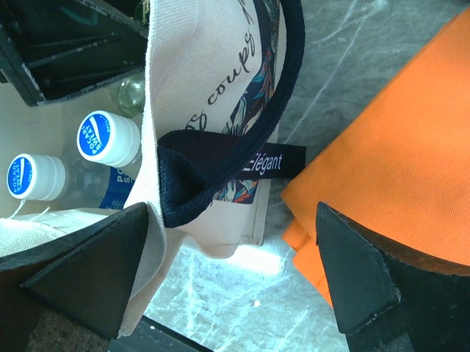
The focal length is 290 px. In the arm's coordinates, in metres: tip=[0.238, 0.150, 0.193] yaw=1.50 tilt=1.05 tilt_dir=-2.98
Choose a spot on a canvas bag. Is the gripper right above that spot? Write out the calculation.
Canvas bag: pixel (198, 48)
Spot straight below the gripper: (294, 210)
Offset right in the image ≈ 0.001 m
Offset up in the image ≈ 0.070 m
Image right, in the arm's axes = (cos(yaw), sin(yaw)) = (cos(1.50), sin(1.50)) = (0.071, 0.997)
Image up, in the arm's axes = (-sin(yaw), cos(yaw)) = (-0.997, 0.071)
Move = offset right × image right + offset up × image up = 0.001 × (0.071, 0.997) + 0.070 × (-0.997, 0.071) = (-0.070, 0.006) m
Goal = tip + move = (0.238, 0.150) + (-0.070, 0.006) = (0.168, 0.156) m
Length of the move = √((-0.070)² + 0.006²) = 0.070 m
Lined up (within 0.02 m)? 0.070 ≥ 0.02, so no
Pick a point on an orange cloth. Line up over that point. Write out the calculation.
Orange cloth: pixel (393, 172)
Spot straight below the gripper: (294, 210)
Offset right in the image ≈ 0.090 m
Offset up in the image ≈ 0.032 m
Image right, in the arm's axes = (cos(yaw), sin(yaw)) = (cos(1.50), sin(1.50)) = (0.071, 0.997)
Image up, in the arm's axes = (-sin(yaw), cos(yaw)) = (-0.997, 0.071)
Move = offset right × image right + offset up × image up = 0.090 × (0.071, 0.997) + 0.032 × (-0.997, 0.071) = (-0.026, 0.092) m
Goal = tip + move = (0.238, 0.150) + (-0.026, 0.092) = (0.212, 0.242) m
Length of the move = √((-0.026)² + 0.092²) = 0.096 m
Already lined up (within 0.02 m)? 0.096 ≥ 0.02, so no
